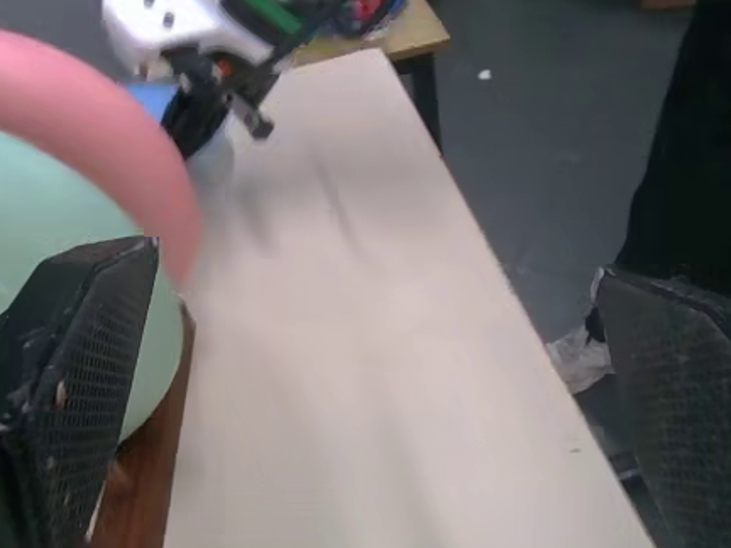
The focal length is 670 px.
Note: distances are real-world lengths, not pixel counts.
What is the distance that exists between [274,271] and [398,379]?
121 mm

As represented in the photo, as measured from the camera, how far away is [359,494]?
0.924 feet

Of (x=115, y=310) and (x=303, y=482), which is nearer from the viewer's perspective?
(x=115, y=310)

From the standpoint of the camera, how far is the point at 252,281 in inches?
15.95

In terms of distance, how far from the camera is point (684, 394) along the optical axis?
0.081m

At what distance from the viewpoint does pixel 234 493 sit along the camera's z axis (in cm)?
29.3

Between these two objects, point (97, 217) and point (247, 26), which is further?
point (247, 26)

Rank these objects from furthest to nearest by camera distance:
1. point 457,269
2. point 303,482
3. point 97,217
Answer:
point 457,269
point 303,482
point 97,217

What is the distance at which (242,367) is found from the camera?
35.2 cm

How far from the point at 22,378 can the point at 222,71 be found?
341 mm

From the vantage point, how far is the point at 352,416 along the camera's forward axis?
313mm

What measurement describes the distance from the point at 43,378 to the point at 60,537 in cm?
1.8

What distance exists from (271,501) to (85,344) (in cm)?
23.3

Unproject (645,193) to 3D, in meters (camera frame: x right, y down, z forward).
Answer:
(0.376, -0.109, 0.908)

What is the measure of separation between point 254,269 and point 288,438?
13.4cm

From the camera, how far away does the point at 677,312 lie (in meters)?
0.083

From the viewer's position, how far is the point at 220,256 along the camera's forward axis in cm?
43.2

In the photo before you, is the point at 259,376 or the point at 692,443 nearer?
the point at 692,443

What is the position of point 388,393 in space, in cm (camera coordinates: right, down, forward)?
(1.0, 5.6, 32.0)

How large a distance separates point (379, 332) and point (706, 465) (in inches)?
10.90

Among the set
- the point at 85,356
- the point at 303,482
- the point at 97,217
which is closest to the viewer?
the point at 85,356

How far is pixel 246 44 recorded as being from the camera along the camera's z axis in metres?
0.368

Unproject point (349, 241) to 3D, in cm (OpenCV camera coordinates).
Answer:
(-1.0, -2.1, 41.6)
